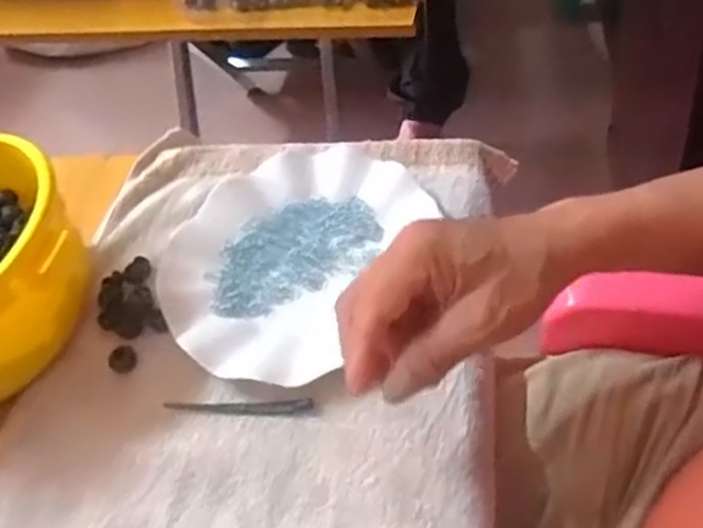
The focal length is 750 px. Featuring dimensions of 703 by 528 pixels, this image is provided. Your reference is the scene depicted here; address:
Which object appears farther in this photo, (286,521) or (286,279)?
(286,279)

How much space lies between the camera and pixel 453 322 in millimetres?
374

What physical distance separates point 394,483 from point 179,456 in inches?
5.06

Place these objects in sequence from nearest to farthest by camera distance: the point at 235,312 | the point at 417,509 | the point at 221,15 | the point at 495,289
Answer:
the point at 495,289 < the point at 417,509 < the point at 235,312 < the point at 221,15

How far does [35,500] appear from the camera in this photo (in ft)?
1.601

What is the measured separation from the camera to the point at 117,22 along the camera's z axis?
0.786m

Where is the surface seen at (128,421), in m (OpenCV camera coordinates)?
(-0.127, 0.089, 0.507)

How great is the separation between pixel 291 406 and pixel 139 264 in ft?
0.536

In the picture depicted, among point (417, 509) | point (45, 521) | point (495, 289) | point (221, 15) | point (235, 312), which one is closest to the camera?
point (495, 289)

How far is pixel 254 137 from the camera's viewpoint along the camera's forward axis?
143.4cm

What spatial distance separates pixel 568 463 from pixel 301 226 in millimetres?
243

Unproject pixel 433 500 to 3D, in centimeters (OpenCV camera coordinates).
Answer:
(4.8, 12.6, 43.6)

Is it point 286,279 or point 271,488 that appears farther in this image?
point 286,279

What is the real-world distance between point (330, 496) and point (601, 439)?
0.571ft

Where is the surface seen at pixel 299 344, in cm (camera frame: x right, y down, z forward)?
(-2.8, 4.7, 49.8)

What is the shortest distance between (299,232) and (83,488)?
196 mm

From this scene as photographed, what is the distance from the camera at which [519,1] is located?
61.96 inches

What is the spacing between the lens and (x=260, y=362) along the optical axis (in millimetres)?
492

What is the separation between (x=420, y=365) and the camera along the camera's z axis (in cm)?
38.0

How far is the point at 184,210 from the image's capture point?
598 mm

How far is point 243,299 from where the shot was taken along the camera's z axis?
0.534 meters

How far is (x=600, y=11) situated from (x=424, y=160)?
113.4 cm

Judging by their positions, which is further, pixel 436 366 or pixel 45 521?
pixel 45 521
